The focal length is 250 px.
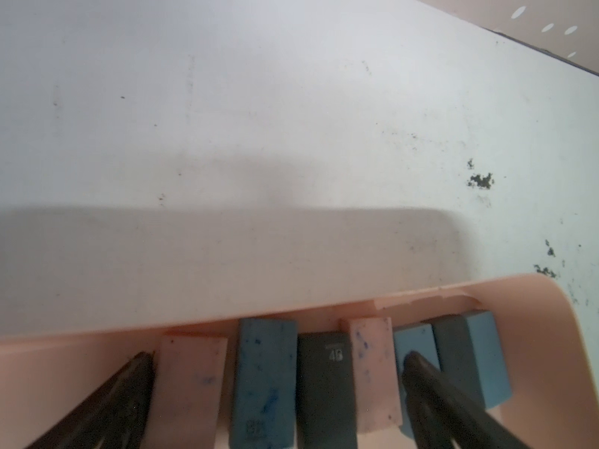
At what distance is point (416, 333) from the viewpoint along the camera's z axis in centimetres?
13.4

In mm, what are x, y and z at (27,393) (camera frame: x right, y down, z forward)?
(-91, 53, 77)

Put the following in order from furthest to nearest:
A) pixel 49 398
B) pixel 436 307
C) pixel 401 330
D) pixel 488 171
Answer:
pixel 488 171 > pixel 436 307 > pixel 401 330 > pixel 49 398

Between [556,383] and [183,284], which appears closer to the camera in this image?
[183,284]

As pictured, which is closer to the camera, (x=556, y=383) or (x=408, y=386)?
(x=408, y=386)

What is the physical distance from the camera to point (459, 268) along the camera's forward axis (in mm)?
171

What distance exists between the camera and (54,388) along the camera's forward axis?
80 mm

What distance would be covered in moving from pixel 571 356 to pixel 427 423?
0.105m

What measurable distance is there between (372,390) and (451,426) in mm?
49

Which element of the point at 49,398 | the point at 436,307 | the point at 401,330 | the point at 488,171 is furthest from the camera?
the point at 488,171

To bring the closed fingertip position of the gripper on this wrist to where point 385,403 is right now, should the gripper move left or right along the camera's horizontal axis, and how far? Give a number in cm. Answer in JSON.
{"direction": "right", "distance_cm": 4.7}

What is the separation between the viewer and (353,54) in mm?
171

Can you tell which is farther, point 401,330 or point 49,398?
point 401,330

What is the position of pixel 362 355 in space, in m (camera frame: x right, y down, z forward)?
(0.029, 0.057, 0.120)

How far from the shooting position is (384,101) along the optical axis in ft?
0.570

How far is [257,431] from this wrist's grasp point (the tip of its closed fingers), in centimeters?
2.5

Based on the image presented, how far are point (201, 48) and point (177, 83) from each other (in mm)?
25

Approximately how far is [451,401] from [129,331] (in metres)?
0.109

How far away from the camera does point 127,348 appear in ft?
0.298

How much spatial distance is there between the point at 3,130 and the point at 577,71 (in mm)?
477

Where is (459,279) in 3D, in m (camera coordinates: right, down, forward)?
(0.100, 0.032, 0.169)

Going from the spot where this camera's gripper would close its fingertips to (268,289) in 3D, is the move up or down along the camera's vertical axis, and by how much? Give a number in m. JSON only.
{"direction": "up", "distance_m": 0.021}

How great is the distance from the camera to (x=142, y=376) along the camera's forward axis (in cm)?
8.3

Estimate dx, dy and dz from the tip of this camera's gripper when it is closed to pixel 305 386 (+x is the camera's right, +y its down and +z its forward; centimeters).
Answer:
(1.0, 1.3, 1.1)

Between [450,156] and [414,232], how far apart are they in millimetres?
68

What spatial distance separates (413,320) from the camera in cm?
14.3

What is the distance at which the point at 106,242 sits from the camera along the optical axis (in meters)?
0.096
